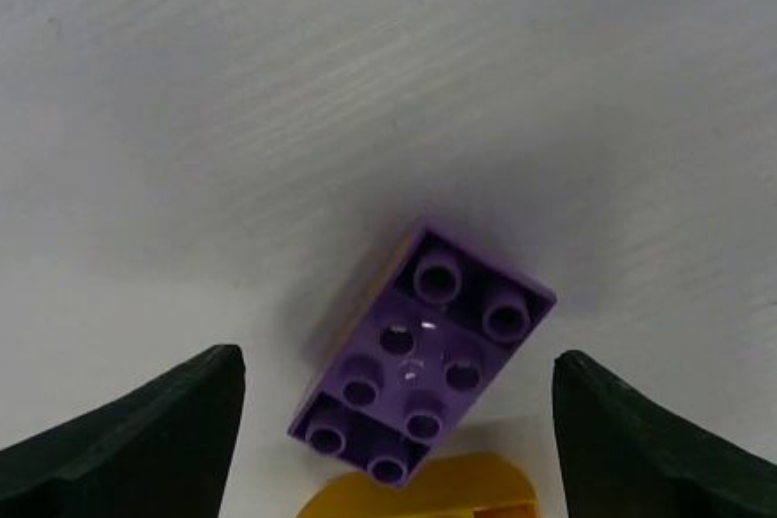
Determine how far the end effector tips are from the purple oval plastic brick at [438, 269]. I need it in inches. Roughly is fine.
About 1 in
